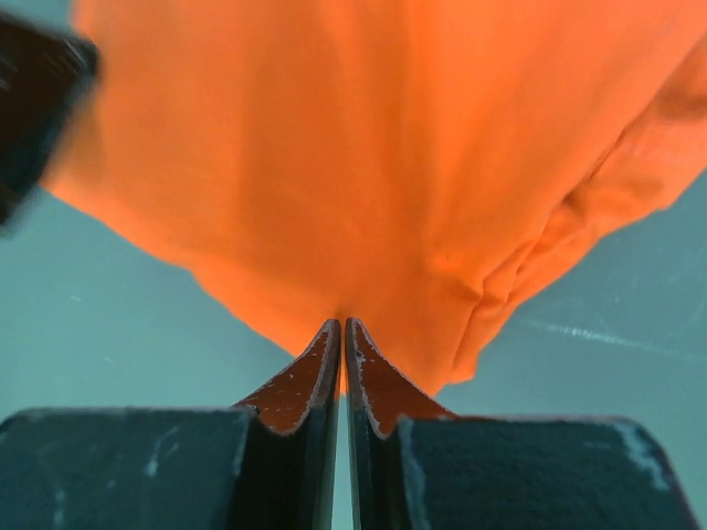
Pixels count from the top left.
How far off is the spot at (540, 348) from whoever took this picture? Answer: About 18.4 cm.
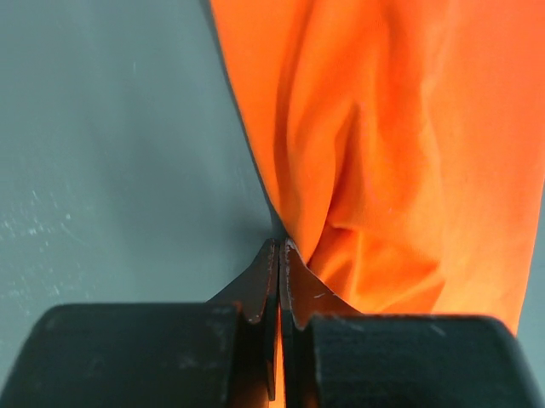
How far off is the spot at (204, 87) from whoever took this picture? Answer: About 12.5 cm.
